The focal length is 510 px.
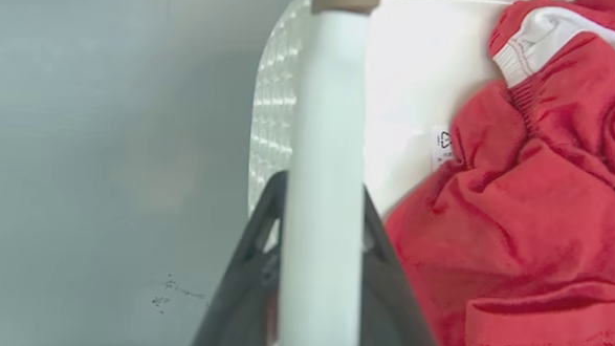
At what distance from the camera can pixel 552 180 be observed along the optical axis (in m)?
0.195

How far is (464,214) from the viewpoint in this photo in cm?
20.6

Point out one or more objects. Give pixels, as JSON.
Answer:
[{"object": "white loop handle", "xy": [325, 104]}]

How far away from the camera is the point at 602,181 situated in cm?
19.5

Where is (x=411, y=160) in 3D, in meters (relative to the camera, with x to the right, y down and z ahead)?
(0.048, -0.005, 0.236)

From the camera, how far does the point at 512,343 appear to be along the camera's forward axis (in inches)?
6.87

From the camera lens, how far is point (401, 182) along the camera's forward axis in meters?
0.238

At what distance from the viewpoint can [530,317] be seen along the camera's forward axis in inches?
6.91

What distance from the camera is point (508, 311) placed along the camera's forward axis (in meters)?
0.180

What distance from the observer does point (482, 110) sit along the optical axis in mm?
229
